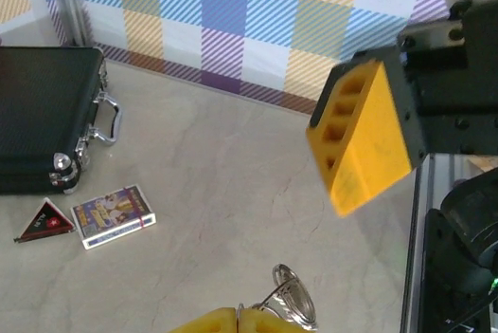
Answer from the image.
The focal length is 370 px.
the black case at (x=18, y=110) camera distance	50.8 cm
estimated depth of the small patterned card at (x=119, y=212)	45.4 cm
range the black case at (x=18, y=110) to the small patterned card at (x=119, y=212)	21.6 cm
